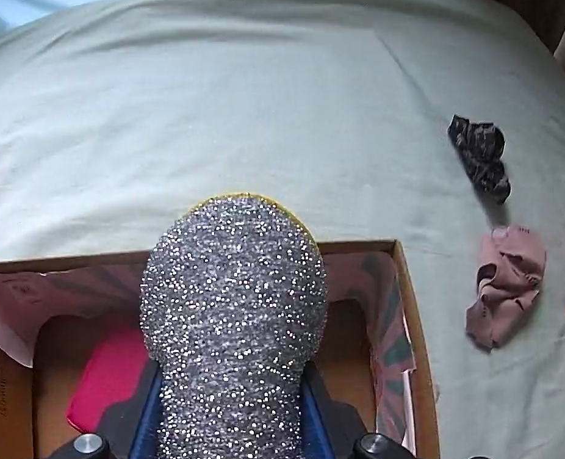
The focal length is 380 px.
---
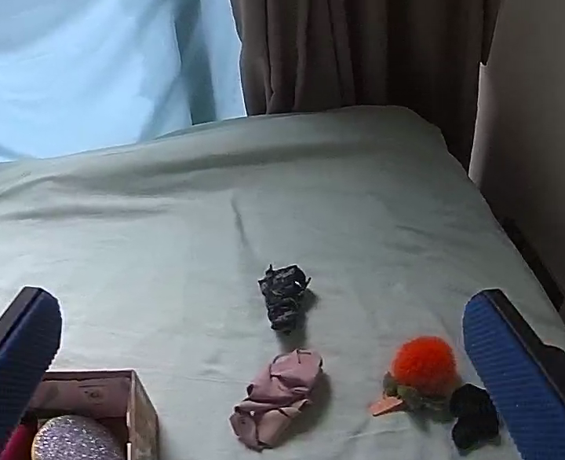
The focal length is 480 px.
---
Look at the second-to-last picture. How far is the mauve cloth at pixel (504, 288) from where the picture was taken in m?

0.29

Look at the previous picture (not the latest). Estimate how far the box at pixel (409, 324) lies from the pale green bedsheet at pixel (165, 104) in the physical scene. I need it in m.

0.36

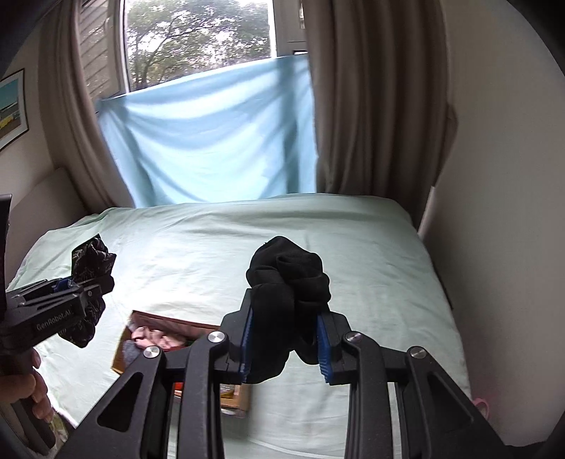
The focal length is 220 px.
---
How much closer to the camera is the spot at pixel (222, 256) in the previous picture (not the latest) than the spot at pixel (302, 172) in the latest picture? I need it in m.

0.27

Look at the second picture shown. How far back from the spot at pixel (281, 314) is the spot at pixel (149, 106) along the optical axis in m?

0.52

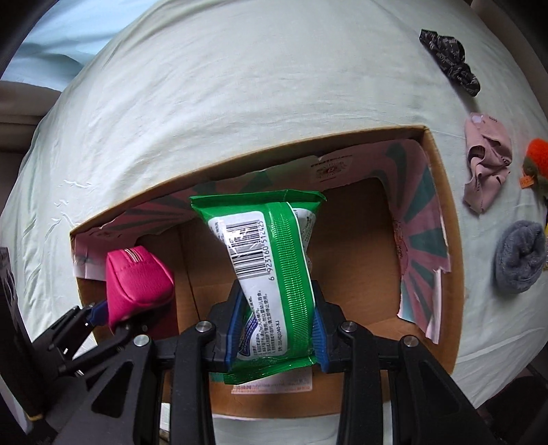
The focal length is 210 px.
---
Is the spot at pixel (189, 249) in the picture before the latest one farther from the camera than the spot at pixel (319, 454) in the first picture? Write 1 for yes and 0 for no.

1

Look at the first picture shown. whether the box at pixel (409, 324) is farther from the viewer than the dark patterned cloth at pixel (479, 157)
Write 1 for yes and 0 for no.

0

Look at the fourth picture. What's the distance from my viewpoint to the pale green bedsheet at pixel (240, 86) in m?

0.19

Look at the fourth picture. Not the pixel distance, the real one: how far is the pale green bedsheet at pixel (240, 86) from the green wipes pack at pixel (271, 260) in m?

0.20

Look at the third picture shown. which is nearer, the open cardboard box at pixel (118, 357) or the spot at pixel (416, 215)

open cardboard box at pixel (118, 357)

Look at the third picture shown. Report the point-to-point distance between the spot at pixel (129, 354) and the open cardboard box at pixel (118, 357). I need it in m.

0.05

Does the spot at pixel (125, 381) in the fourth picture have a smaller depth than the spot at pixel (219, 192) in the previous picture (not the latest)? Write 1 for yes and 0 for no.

1

